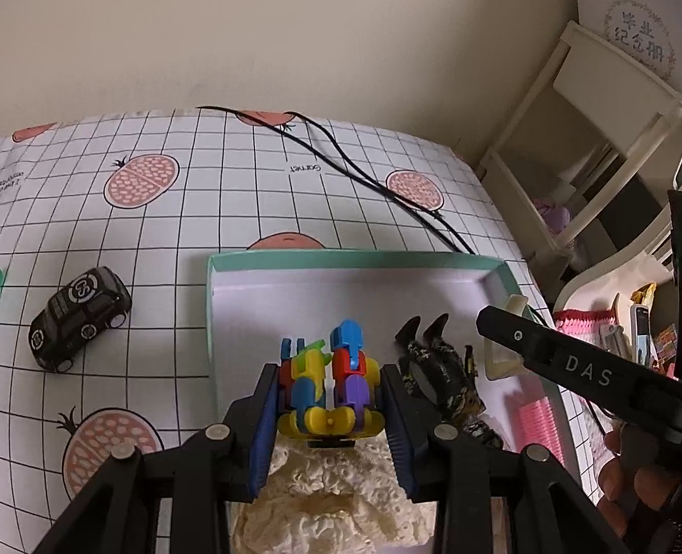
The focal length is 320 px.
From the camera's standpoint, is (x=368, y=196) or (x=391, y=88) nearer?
(x=368, y=196)

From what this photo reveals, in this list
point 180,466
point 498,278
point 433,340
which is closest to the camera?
point 180,466

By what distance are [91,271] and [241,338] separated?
97 mm

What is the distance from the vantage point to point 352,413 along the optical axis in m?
0.091

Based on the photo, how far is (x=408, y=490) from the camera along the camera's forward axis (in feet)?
0.222

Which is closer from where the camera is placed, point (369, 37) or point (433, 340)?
point (433, 340)

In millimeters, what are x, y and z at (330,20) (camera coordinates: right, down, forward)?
(-8, -289, 270)

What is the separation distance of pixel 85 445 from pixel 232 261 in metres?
0.136

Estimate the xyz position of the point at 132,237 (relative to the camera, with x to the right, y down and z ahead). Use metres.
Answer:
(-0.144, -0.029, 0.184)

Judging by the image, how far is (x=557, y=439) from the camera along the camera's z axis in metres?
0.170

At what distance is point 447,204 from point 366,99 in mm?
181

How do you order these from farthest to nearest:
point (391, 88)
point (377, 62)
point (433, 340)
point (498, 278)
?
point (391, 88), point (377, 62), point (498, 278), point (433, 340)

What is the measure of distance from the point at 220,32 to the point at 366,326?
0.339m

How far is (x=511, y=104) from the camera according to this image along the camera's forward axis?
1.288 feet

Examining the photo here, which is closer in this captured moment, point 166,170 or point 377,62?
point 166,170

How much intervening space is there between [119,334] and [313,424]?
0.440 ft

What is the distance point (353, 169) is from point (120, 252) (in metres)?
0.221

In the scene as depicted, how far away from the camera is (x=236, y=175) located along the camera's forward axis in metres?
0.246

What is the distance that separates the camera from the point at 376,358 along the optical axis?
0.620ft

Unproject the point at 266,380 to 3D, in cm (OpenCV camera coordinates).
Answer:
(-2.5, 3.5, 10.2)

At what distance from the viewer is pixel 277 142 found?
28.8cm

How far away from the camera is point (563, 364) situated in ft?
0.327

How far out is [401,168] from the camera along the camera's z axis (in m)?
0.330
